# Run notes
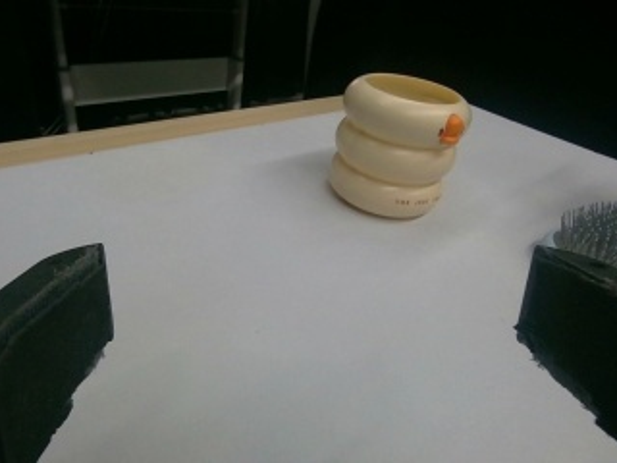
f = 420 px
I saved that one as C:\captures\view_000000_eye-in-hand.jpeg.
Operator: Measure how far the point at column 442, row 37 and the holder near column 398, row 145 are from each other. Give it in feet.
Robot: 3.9
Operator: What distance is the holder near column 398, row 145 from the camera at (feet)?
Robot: 1.1
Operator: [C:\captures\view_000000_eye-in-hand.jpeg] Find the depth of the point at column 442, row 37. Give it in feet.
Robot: 4.4
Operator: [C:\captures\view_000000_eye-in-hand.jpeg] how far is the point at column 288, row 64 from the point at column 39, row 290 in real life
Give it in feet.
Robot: 8.5
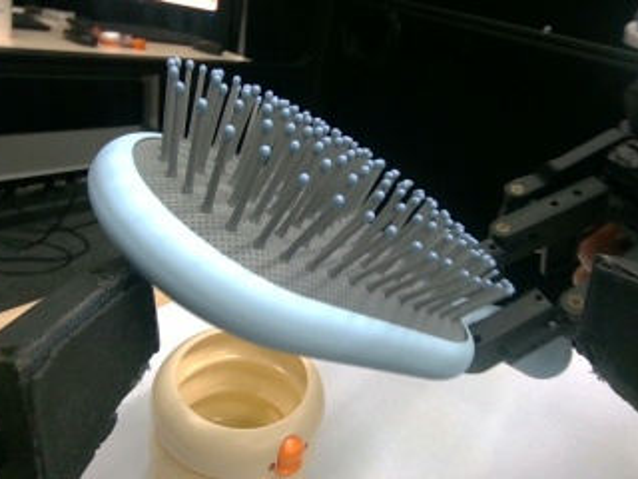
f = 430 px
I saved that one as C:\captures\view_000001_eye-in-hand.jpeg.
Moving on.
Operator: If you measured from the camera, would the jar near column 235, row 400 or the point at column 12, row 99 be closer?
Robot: jar near column 235, row 400
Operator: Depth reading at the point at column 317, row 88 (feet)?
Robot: 5.0
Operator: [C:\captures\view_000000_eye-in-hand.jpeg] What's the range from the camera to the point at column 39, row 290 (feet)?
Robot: 0.2
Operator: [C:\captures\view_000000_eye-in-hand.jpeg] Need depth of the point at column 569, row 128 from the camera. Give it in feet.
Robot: 3.8
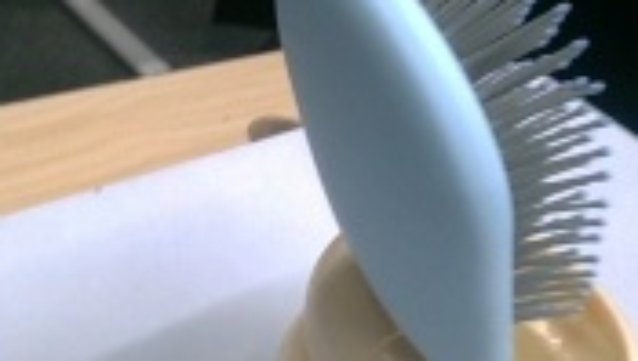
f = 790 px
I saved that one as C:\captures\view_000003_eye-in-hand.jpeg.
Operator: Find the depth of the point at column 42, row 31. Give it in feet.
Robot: 5.6
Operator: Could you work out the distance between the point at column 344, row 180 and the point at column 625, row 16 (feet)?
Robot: 4.0
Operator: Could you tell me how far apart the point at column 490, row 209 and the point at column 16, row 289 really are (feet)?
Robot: 0.7
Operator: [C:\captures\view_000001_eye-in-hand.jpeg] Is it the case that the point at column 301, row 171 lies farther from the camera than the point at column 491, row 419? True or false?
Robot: false
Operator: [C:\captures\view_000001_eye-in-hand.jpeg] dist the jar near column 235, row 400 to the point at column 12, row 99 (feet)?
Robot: 5.3
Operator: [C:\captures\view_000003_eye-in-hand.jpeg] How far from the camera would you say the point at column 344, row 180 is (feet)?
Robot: 0.5
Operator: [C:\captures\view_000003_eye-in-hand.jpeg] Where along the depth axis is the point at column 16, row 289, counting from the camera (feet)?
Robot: 1.0
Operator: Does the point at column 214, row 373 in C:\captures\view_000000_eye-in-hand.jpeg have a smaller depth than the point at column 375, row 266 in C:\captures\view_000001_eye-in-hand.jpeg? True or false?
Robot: false
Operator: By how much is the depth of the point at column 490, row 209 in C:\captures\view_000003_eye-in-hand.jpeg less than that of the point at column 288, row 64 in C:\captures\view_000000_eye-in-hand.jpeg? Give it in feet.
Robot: 7.6
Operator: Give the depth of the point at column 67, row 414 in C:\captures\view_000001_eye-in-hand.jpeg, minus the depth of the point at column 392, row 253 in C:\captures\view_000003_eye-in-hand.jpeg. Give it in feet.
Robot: -0.3
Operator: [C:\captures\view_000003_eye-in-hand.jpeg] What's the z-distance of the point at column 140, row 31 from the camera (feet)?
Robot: 5.9
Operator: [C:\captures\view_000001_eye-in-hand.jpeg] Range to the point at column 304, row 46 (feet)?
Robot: 5.0
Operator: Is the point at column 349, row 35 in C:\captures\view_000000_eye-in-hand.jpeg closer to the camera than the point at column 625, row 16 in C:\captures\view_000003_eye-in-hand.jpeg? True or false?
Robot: false
